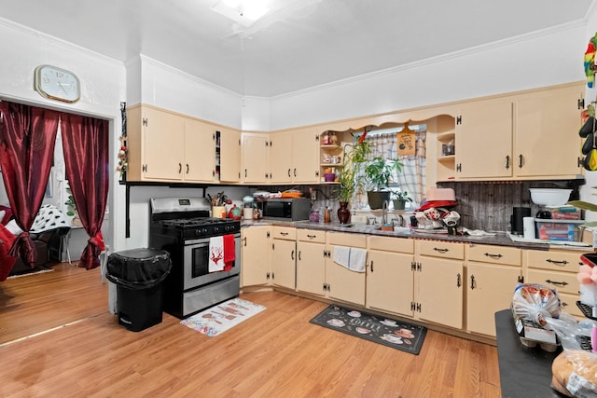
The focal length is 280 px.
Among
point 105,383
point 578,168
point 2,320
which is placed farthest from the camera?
point 2,320

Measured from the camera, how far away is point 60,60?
2.78 metres

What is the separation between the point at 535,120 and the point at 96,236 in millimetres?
4856

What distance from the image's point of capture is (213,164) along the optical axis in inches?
150

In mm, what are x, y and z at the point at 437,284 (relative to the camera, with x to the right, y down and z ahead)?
(1307, 810, 2686)

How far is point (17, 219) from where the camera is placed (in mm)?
2881

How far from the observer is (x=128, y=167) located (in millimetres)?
3213

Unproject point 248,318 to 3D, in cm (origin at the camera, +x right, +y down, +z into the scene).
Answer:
(-53, 127, 304)

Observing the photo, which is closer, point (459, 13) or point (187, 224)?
point (459, 13)

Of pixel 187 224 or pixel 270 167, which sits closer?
pixel 187 224

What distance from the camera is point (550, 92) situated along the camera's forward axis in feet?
8.20

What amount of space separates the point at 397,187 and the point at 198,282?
261 centimetres

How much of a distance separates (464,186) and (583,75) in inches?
51.2

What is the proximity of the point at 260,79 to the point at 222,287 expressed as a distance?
8.69 feet

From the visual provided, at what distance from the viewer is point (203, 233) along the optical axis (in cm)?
316

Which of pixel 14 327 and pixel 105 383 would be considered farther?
pixel 14 327

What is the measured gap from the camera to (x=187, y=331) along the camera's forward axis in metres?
2.75

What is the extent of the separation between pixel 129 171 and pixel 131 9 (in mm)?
1618

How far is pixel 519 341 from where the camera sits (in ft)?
2.92

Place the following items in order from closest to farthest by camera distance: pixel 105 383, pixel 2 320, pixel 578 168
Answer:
1. pixel 105 383
2. pixel 578 168
3. pixel 2 320

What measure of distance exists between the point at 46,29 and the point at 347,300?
156 inches

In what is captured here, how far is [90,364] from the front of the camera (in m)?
2.21

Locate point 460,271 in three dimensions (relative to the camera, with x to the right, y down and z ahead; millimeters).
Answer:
(1458, 656, 2564)
